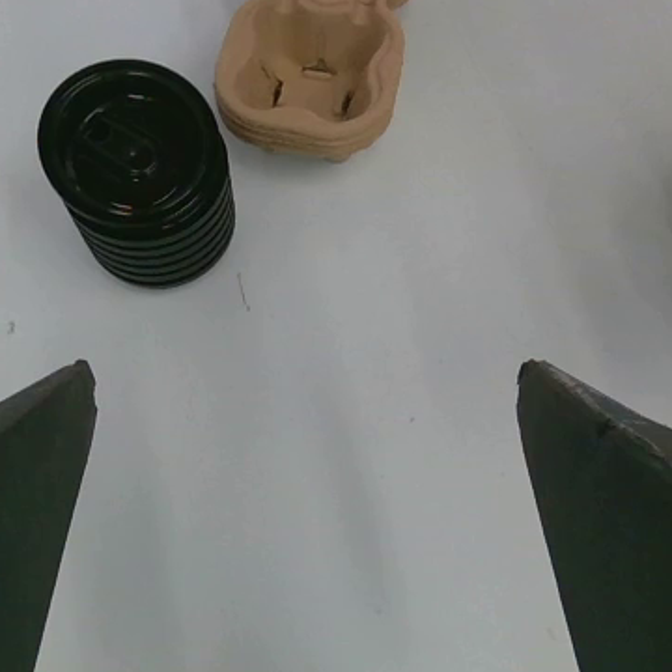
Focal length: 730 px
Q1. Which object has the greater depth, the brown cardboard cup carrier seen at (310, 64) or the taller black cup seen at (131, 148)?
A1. The brown cardboard cup carrier

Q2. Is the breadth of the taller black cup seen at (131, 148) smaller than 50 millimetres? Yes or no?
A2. No

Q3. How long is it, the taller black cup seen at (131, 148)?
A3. Approx. 124 millimetres

